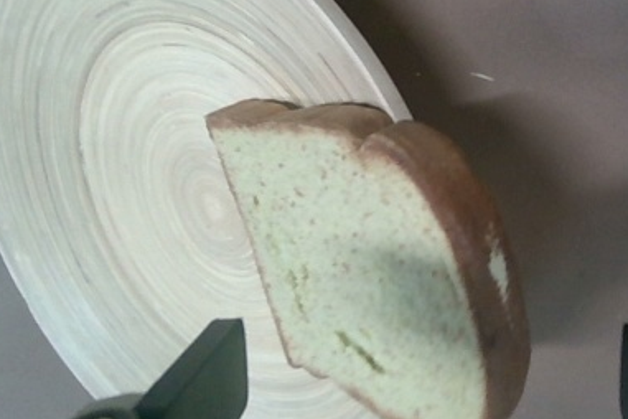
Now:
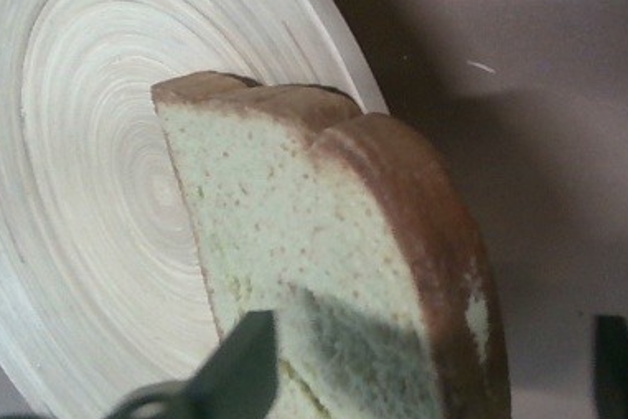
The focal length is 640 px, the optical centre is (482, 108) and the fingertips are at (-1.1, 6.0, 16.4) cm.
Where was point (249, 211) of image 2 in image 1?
[304, 210]
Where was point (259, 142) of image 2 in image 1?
[312, 152]
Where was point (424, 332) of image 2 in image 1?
[459, 281]
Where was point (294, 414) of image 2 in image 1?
[351, 376]
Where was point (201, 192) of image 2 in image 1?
[257, 200]
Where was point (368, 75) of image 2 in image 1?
[394, 90]
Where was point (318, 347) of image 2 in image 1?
[372, 312]
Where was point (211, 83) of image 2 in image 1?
[259, 108]
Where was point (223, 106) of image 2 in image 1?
[278, 125]
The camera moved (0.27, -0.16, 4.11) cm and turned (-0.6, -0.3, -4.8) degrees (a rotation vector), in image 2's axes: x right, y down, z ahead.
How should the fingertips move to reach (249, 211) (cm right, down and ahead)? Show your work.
Same point in image 1: (304, 210)
Lens distortion: small
With the camera's turn undone = (304, 210) rotated by (0.6, 0.3, 4.8) degrees = (300, 188)
Parallax in x = 300 − 249 = 51 px
Pixels from centre = 300 − 482 = -182 px
Depth = (focal length × move right − pixels from centre × move ahead) / parallax = (640 × 0.27 − (-182) × 4.11) / 51 = (172.8 − (-748.02)) / 51 = 920.82 / 51 = 18.1 cm
Right of the camera = (x − centre x) × depth / focal length = (249 − 482) × 18.1 / 640 = -6.6 cm
Down from the camera = (y − centre y) × depth / focal length = (211 − 108) × 18.1 / 640 = 2.9 cm
Offset = (right, down, depth) − fingertips = (-6.6, 2.9, 18.1) − (-1.1, 6.0, 16.4) = (-5.5, -3.1, 1.7) cm
If I closed now, would that point be between the fingertips? no
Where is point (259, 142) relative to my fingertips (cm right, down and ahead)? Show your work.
Same point in image 1: (312, 152)
Lens distortion: small
With the camera's turn undone = (312, 152) rotated by (0.6, 0.3, 4.8) degrees = (313, 131)
Parallax in x = 313 − 259 = 54 px
Pixels from centre = 313 − 482 = -169 px
Depth = (focal length × move right − pixels from centre × move ahead) / parallax = (640 × 0.27 − (-169) × 4.11) / 54 = (172.8 − (-694.59)) / 54 = 867.39 / 54 = 16.1 cm
Right of the camera = (x − centre x) × depth / focal length = (259 − 482) × 16.1 / 640 = -5.6 cm
Down from the camera = (y − centre y) × depth / focal length = (142 − 108) × 16.1 / 640 = 0.9 cm
Offset = (right, down, depth) − fingertips = (-5.6, 0.9, 16.1) − (-1.1, 6.0, 16.4) = (-4.5, -5.1, -0.3) cm
If I closed now, would that point be between the fingertips? no
